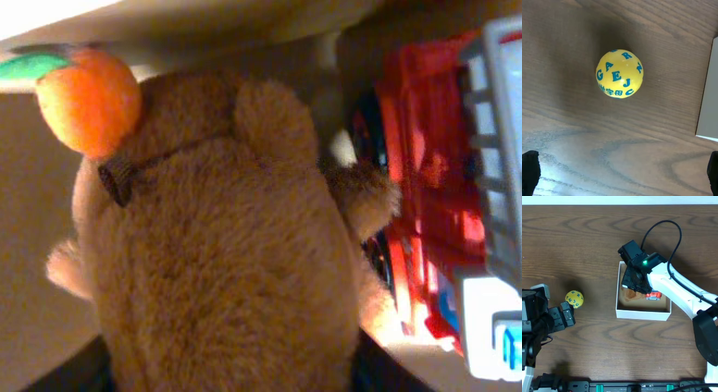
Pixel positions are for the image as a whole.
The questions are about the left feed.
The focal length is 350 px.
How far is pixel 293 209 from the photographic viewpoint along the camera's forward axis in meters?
0.071

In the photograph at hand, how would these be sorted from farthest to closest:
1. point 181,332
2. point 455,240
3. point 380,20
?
point 380,20 > point 455,240 > point 181,332

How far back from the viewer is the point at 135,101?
7.3 centimetres

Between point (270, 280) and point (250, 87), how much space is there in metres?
0.041

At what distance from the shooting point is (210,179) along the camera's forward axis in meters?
0.069

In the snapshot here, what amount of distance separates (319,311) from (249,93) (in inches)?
1.85

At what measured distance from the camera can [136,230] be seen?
0.066 m

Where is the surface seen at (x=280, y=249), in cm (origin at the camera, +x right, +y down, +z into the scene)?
(0.3, 1.0, 6.8)

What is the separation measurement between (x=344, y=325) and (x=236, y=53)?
0.101 metres

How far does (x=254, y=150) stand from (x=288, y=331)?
36mm

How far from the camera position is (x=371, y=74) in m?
0.129

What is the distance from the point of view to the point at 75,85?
67mm

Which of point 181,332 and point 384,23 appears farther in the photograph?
point 384,23

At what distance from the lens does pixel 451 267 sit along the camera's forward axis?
3.19 inches

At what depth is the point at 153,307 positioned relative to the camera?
0.060 m

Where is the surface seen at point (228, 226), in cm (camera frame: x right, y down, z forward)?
(-0.6, 0.6, 6.6)

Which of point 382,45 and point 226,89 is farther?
point 382,45
